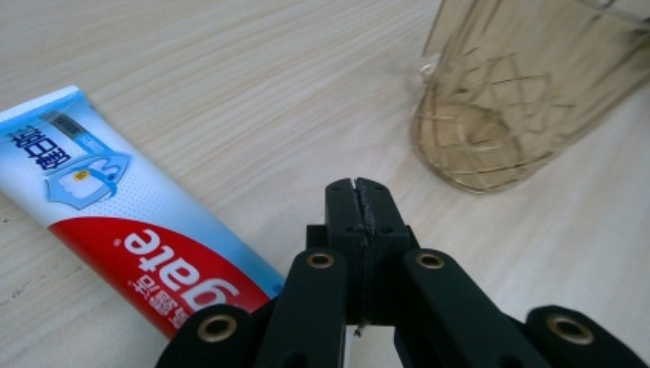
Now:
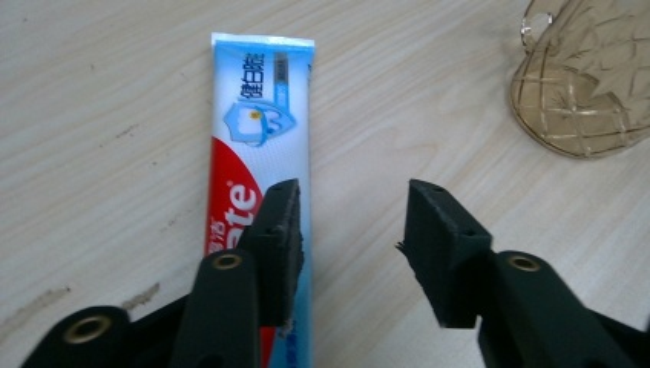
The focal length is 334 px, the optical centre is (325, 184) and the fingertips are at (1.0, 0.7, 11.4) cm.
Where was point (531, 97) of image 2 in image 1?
[429, 134]
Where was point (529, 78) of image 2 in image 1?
[427, 116]
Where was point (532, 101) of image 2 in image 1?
[430, 139]
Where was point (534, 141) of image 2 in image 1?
[437, 177]
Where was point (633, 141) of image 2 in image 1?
[524, 175]
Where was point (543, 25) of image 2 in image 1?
[436, 64]
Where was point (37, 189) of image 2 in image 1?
out of view
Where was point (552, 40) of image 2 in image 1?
[439, 80]
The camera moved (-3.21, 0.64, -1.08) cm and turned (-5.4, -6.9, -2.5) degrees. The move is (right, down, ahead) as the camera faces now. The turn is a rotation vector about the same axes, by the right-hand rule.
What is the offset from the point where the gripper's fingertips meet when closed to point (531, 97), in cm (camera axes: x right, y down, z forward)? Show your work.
Same point in image 1: (429, 134)
Lens distortion: small
With the camera's turn undone = (429, 134) rotated by (5.4, 6.9, 2.5) degrees = (481, 104)
Parallax in x = 481 - 531 = -50 px
Pixels from centre = 481 - 325 = 156 px
Depth = (focal length * move right - pixels from centre * move ahead) / parallax = (334 * (-3.21) - 156 * (-1.08)) / (-50) = (-1072.14 - (-168.48)) / (-50) = -903.66 / (-50) = 18.1 cm
Right of the camera = (x - centre x) * depth / focal length = (531 - 325) * 18.1 / 334 = 11.2 cm
Down from the camera = (y - centre y) * depth / focal length = (97 - 184) * 18.1 / 334 = -4.7 cm
From the fingertips = (right, down, depth) - fingertips = (11.2, -4.7, 18.1) - (1.0, 0.7, 11.4) = (10.2, -5.4, 6.7) cm
Is that point where the fingertips would close? no
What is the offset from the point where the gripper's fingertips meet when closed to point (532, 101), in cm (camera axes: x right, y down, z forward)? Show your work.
Same point in image 1: (430, 139)
Lens distortion: small
With the camera's turn undone = (430, 139) rotated by (5.4, 6.9, 2.5) degrees = (481, 109)
Parallax in x = 481 - 532 = -51 px
Pixels from centre = 481 - 325 = 156 px
Depth = (focal length * move right - pixels from centre * move ahead) / parallax = (334 * (-3.21) - 156 * (-1.08)) / (-51) = (-1072.14 - (-168.48)) / (-51) = -903.66 / (-51) = 17.7 cm
Right of the camera = (x - centre x) * depth / focal length = (532 - 325) * 17.7 / 334 = 11.0 cm
Down from the camera = (y - centre y) * depth / focal length = (101 - 184) * 17.7 / 334 = -4.4 cm
From the fingertips = (right, down, depth) - fingertips = (11.0, -4.4, 17.7) - (1.0, 0.7, 11.4) = (10.0, -5.1, 6.3) cm
Is that point where the fingertips would close? no
